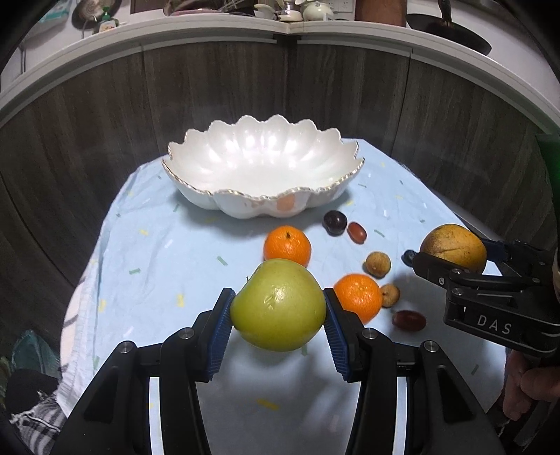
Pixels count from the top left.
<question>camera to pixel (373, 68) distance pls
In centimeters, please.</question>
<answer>Roughly 36.2cm.</answer>
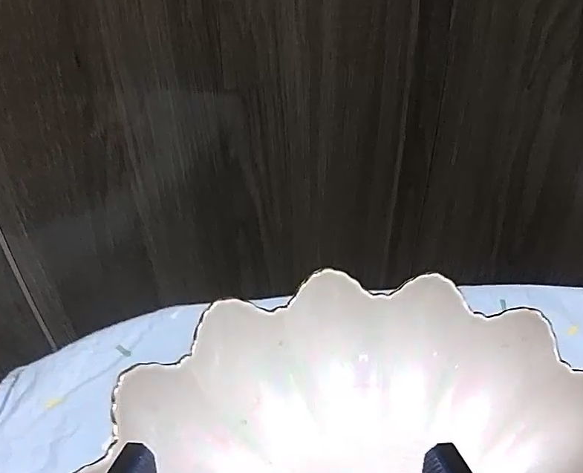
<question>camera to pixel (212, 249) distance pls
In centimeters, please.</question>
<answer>Roughly 41.7cm.</answer>
